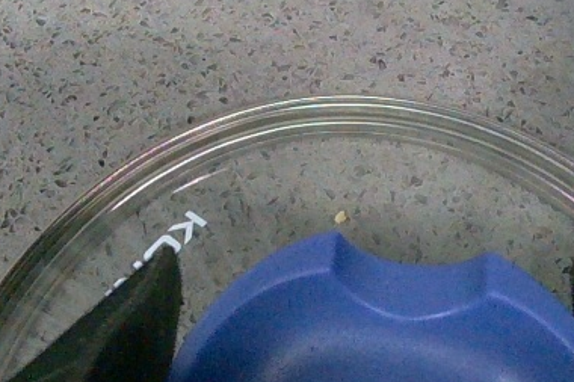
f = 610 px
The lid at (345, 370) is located 0.9 inches from the end effector's fingertips.
